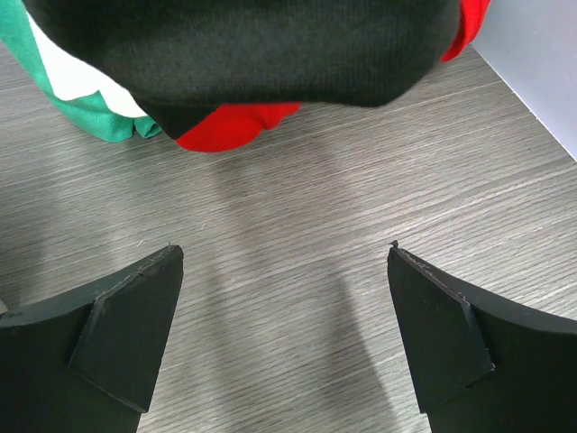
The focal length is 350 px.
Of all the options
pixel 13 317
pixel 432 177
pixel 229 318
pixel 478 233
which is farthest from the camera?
pixel 432 177

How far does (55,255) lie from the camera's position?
0.212 m

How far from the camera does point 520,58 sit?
0.284 metres

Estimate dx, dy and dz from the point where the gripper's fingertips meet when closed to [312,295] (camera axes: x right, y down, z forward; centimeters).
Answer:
(1.6, 2.7, 5.2)

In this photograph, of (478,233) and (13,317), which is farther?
(478,233)

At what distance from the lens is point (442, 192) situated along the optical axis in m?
0.236

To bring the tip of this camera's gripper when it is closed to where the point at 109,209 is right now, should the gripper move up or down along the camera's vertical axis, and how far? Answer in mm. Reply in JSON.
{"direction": "up", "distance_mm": 22}

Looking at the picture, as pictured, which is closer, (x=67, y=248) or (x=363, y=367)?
(x=363, y=367)

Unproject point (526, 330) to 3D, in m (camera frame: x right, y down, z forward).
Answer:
(0.045, 0.022, 0.066)

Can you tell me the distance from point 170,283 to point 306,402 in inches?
3.72

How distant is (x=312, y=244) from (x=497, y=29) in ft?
0.839

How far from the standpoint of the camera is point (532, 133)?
0.862 feet

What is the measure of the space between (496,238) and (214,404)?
0.190 m

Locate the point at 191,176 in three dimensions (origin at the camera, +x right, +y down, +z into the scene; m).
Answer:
(-0.067, -0.027, 0.240)

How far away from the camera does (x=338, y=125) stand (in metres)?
0.265

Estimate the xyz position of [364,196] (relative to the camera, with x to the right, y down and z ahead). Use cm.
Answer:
(4.9, -1.3, 23.4)

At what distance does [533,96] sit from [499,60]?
0.047m

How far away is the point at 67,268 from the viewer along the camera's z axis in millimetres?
208

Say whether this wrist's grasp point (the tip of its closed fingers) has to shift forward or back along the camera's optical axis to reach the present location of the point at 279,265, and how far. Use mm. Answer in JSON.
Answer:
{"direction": "forward", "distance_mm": 60}

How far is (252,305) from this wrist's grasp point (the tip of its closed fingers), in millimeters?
61

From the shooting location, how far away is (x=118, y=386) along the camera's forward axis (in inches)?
3.76

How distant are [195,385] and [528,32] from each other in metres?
0.344

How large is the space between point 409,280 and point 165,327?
0.091 meters

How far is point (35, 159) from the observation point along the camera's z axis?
24.9cm

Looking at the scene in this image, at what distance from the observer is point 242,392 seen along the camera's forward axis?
0.177 metres

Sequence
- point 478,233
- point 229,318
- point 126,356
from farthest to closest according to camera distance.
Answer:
point 478,233 > point 229,318 > point 126,356

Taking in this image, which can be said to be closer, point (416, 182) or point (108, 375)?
point (108, 375)
